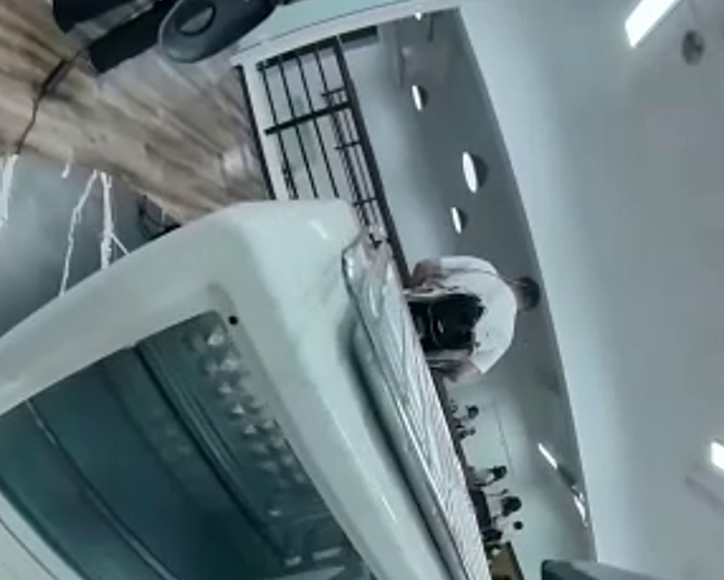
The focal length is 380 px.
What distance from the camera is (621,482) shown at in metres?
3.063

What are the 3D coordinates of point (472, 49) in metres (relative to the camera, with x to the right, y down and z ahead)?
(0.907, -2.288, 3.365)

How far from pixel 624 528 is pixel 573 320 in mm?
2541

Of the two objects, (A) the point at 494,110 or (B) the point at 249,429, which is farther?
(A) the point at 494,110

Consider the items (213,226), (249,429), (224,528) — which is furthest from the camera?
(249,429)

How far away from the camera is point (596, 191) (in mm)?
3125

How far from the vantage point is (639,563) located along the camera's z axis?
2.983 meters

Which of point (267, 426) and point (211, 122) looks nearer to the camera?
point (267, 426)

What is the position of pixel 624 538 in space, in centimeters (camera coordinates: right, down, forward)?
(289.4, 272.2, 304.0)

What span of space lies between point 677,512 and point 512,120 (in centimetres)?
458.2

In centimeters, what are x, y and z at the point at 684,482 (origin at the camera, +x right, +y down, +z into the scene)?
(349.8, 198.0, 287.9)

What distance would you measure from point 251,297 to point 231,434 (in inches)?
13.94

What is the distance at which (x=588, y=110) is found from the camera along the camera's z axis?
3126mm

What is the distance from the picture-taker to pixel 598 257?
3.133 m

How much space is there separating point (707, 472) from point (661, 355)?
1413mm

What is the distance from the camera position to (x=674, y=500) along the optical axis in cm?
289.5

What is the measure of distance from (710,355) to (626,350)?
840mm

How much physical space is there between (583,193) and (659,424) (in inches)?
96.48

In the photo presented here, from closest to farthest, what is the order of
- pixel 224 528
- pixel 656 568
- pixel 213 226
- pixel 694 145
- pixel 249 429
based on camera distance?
pixel 213 226
pixel 224 528
pixel 249 429
pixel 694 145
pixel 656 568

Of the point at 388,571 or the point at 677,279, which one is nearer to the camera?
the point at 388,571

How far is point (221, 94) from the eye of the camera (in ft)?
10.438

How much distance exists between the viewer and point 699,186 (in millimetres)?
2535

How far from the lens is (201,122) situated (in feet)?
8.782
